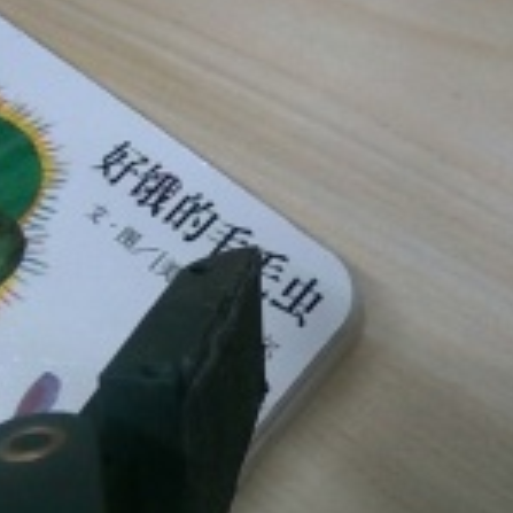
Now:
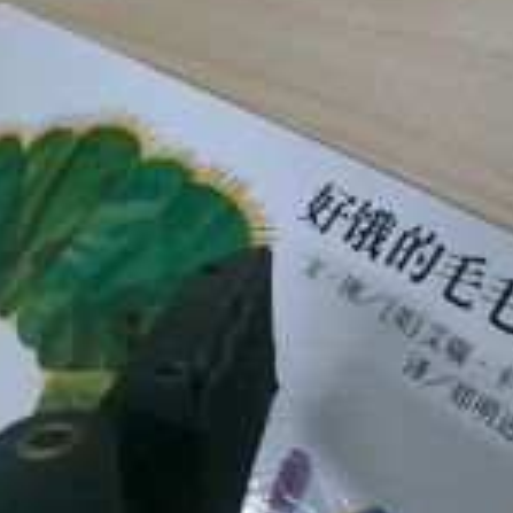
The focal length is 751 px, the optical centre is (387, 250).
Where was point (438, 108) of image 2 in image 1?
[318, 56]
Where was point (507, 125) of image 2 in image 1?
[381, 78]
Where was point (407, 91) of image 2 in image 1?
[290, 37]
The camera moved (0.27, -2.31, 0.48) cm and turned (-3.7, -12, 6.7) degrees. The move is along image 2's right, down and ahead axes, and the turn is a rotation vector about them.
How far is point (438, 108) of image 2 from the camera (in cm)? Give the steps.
Match in image 1: (318, 56)
Lens distortion: small
Corrected for the turn = (318, 56) rotated by (3.7, 12, -6.7) degrees = (450, 4)
Shift in y = 4 - 108 = -104 px
Pixels from centre = 4 - 250 = -246 px
Depth = (focal length × move down - pixels from centre × move ahead) / shift = (751 × (-2.31) - (-246) × 0.48) / (-104) = (-1734.81 - (-118.08)) / (-104) = -1616.73 / (-104) = 15.5 cm
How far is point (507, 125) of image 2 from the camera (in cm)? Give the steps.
Match in image 1: (381, 78)
Lens distortion: small
Corrected for the turn = (381, 78) rotated by (3.7, 12, -6.7) degrees = (517, 15)
Shift in y = 15 - 125 = -110 px
Pixels from centre = 15 - 250 = -235 px
Depth = (focal length × move down - pixels from centre × move ahead) / shift = (751 × (-2.31) - (-235) × 0.48) / (-110) = (-1734.81 - (-112.8)) / (-110) = -1622.01 / (-110) = 14.7 cm
